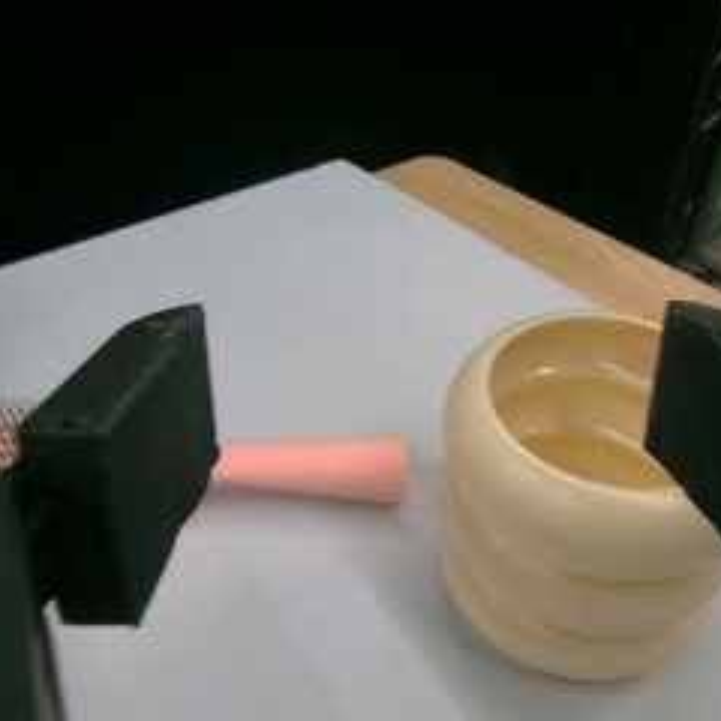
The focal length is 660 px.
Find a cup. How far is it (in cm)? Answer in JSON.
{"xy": [575, 497], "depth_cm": 17.5}
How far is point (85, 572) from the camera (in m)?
0.07
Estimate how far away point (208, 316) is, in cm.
40.2
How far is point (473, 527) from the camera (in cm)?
21.6
